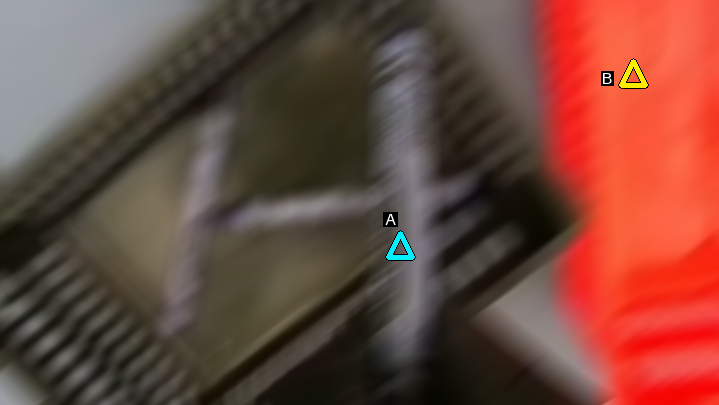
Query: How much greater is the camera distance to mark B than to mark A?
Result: 12.9 cm
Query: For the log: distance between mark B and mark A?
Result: 16.7 cm
